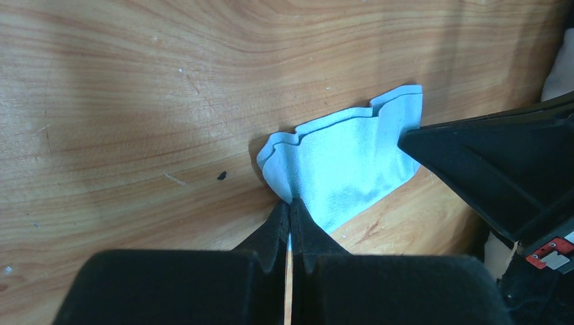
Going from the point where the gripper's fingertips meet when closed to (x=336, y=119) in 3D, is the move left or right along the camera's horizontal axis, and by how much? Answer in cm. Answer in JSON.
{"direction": "right", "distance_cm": 2.4}

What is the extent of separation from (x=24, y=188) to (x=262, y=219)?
0.092 metres

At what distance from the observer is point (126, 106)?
0.097m

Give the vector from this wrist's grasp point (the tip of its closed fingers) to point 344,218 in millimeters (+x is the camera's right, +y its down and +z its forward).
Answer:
(33, 14, 30)

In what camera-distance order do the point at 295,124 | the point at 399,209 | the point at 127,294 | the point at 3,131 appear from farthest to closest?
the point at 399,209
the point at 295,124
the point at 3,131
the point at 127,294

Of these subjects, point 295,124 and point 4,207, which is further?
point 295,124

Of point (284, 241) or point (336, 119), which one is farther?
point (336, 119)

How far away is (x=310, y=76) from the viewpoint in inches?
5.30

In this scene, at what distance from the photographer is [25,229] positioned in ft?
0.304

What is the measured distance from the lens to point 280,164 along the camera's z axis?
0.139m

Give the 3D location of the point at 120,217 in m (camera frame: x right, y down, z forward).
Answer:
(-0.064, 0.019, 0.108)

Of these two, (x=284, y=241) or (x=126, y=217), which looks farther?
(x=126, y=217)

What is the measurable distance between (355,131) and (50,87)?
13.1cm

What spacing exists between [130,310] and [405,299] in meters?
0.029

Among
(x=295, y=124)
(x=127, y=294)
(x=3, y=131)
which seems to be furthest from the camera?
(x=295, y=124)

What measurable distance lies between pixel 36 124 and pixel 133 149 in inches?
1.07

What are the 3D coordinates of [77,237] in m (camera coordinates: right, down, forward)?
(-0.076, 0.025, 0.102)

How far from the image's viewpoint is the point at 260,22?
0.113 m

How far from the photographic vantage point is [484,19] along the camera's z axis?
200 millimetres

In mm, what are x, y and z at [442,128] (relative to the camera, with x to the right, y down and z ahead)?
(86, -21, 167)

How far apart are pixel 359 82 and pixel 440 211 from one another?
0.175 meters

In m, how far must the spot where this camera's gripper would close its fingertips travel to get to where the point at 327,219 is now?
0.033

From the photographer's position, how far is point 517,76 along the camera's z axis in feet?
0.859

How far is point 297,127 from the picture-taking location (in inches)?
5.49

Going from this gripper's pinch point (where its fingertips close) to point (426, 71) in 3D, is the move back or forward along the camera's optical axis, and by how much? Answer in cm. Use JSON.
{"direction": "forward", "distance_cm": 3.3}

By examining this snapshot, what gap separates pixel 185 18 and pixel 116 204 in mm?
70

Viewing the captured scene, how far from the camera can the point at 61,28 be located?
0.081m
